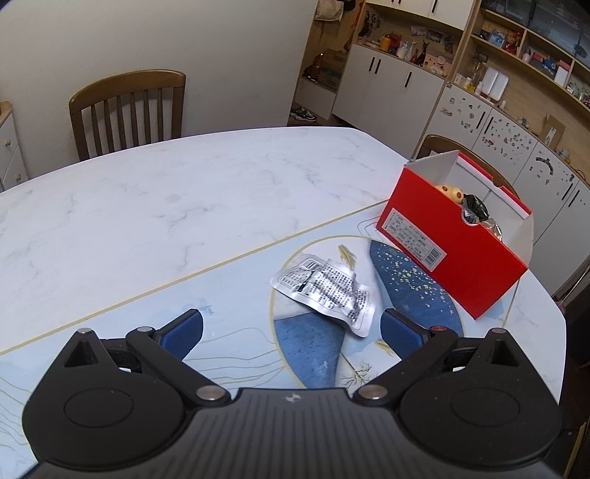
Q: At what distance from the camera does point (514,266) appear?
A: 24.5 cm
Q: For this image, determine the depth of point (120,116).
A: 77.5 cm
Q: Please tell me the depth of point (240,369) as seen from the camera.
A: 21.4 cm
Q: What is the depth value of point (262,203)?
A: 37.3 cm
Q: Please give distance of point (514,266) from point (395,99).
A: 219.8 cm
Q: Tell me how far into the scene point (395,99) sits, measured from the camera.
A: 195.7 cm
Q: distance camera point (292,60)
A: 109.6 cm
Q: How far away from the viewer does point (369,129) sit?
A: 229.5 cm
